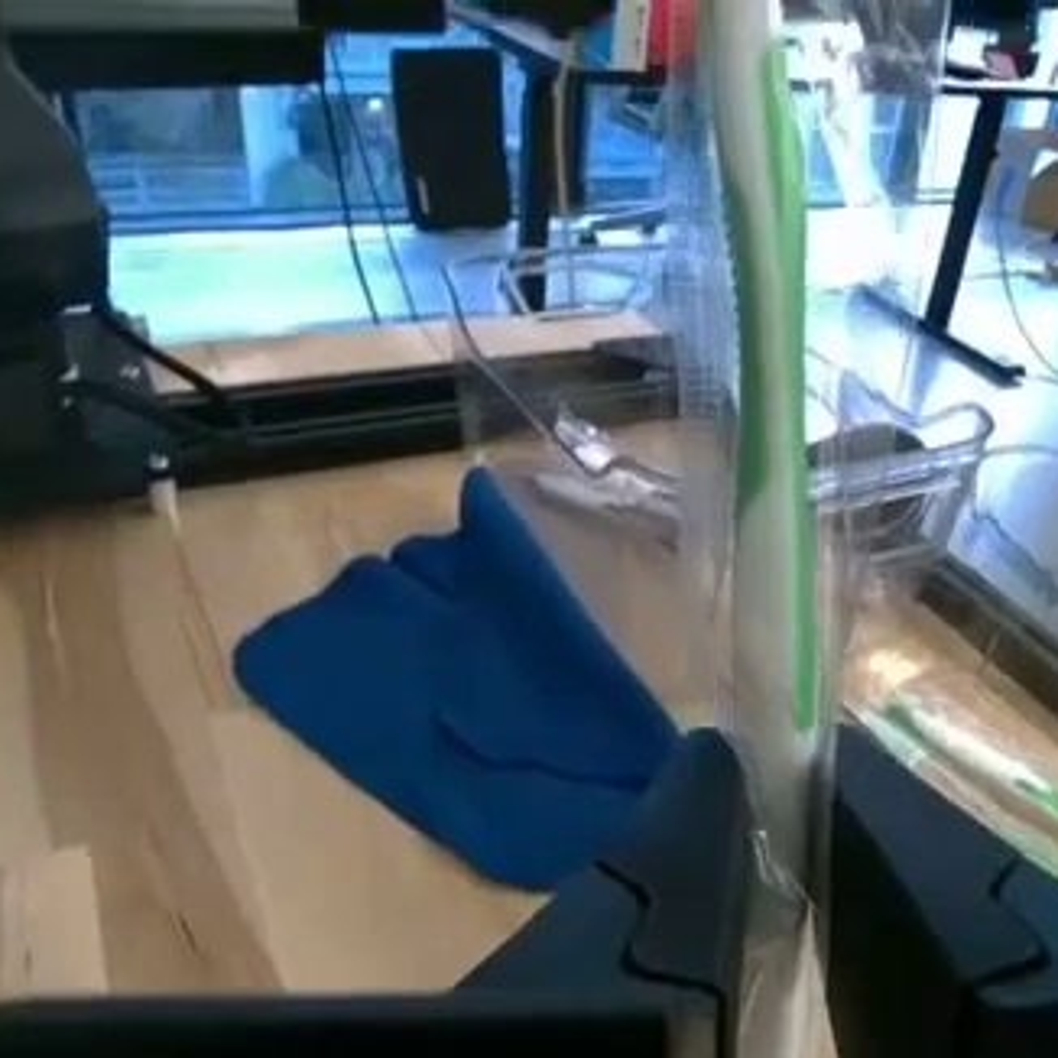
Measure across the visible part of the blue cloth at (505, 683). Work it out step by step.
Real span ≈ 11.1 cm
Endpoints: (366, 787), (590, 621)
Span in pixels = √((590 - 366)² + (787 - 621)²) = 279 px
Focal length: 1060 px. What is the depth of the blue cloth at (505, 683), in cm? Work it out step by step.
Depth = focal length × real span / span in pixels = 1060 × 11.1 / 279 = 42.2 cm
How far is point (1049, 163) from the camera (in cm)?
421.9
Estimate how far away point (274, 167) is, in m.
3.435
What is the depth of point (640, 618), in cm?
46.9
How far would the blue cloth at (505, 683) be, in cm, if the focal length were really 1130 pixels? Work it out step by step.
Depth = focal length × real span / span in pixels = 1130 × 11.1 / 279 = 45.0 cm
